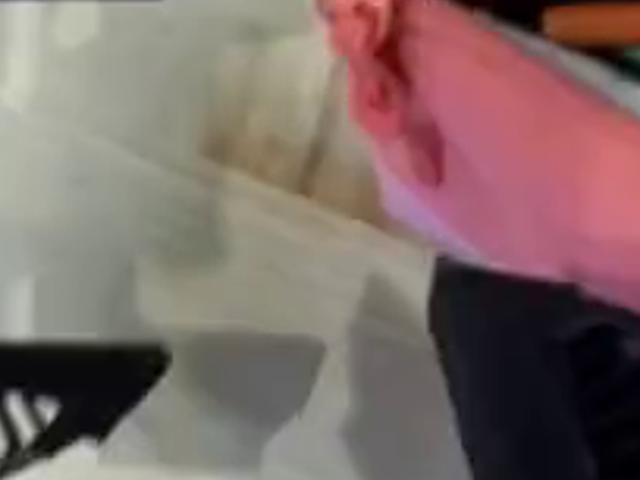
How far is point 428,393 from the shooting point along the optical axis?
0.33 meters

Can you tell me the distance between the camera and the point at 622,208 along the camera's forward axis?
0.760ft

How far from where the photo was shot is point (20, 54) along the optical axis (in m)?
0.42

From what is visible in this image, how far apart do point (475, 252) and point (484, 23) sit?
0.224 feet

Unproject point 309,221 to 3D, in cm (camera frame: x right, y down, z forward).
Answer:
(-0.4, -0.6, 35.5)

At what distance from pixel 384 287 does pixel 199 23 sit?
0.11 metres

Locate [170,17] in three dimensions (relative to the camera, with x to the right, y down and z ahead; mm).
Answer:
(-51, -77, 388)

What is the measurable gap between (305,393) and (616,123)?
0.16 m

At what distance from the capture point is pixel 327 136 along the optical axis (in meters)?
0.35

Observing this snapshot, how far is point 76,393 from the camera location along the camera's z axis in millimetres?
275

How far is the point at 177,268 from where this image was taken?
377 millimetres

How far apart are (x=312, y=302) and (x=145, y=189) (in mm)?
75

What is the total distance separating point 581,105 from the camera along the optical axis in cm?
22.7

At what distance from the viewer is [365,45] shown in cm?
24.5

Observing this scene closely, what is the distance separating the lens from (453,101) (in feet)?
0.79

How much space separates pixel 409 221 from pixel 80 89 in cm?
14.7

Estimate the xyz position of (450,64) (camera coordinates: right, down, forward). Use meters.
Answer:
(0.026, -0.036, 0.237)
